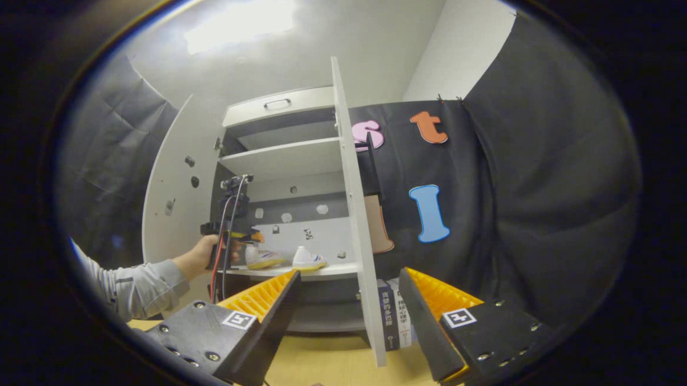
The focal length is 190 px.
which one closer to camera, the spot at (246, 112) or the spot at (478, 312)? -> The nearer to the camera, of the spot at (246, 112) and the spot at (478, 312), is the spot at (478, 312).
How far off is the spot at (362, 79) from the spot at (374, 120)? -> As the crow flies, the spot at (374, 120) to the spot at (362, 79) is 50.0 inches.
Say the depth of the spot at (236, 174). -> The camera is separated from the spot at (236, 174) by 30.1 inches.
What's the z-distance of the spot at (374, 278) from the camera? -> The camera sees the spot at (374, 278) at a depth of 8.7 inches.
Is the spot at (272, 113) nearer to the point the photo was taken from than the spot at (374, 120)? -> yes
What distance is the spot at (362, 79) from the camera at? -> The spot at (362, 79) lies at roughly 73.0 inches from the camera.
